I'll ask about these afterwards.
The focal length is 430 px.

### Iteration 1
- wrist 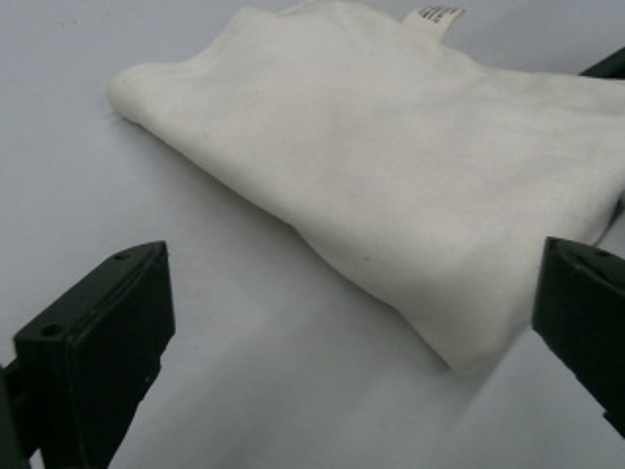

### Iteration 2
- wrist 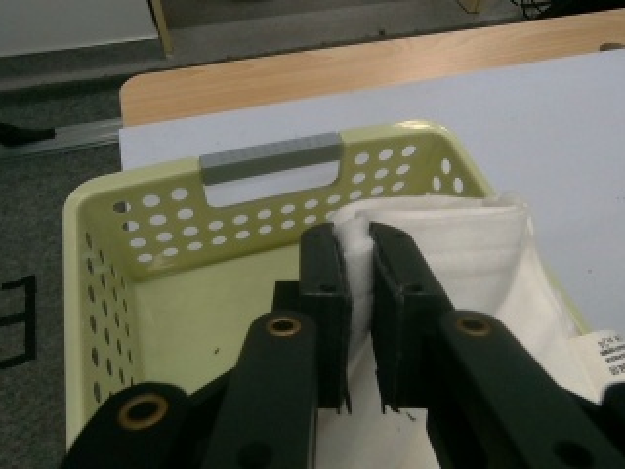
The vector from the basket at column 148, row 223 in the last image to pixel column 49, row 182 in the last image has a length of 101.3 centimeters.
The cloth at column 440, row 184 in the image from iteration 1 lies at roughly 13.5 centimeters from the camera.
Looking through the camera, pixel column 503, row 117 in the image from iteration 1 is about 15.5 centimeters away.
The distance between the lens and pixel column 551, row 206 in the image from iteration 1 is 12.8 centimeters.
